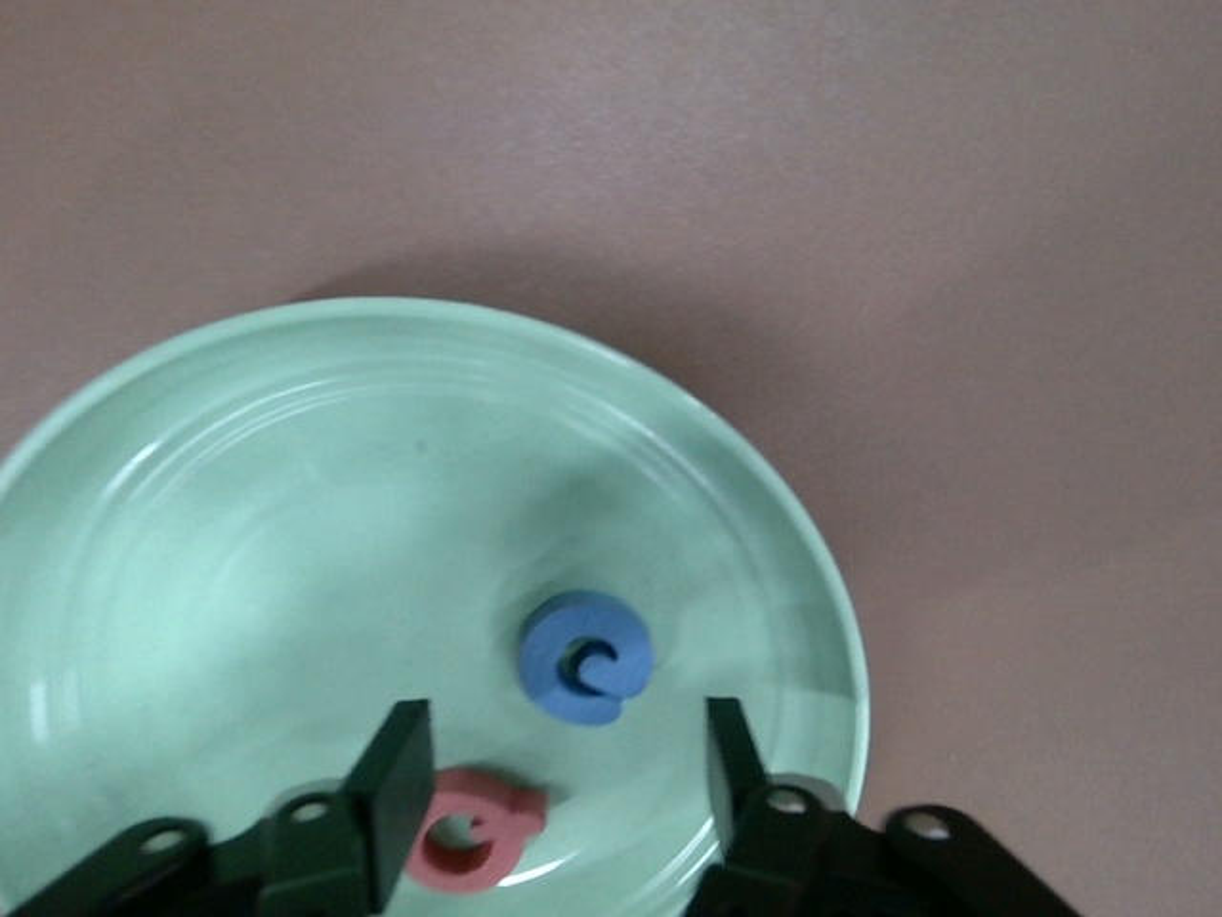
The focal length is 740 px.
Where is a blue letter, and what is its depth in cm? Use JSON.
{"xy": [589, 660], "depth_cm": 17.3}
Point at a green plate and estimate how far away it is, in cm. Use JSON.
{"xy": [230, 574], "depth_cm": 16.8}
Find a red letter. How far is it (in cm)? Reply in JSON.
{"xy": [474, 835], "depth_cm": 18.5}
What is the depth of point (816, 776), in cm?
17.1
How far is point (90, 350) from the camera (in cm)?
15.7
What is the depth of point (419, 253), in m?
0.155
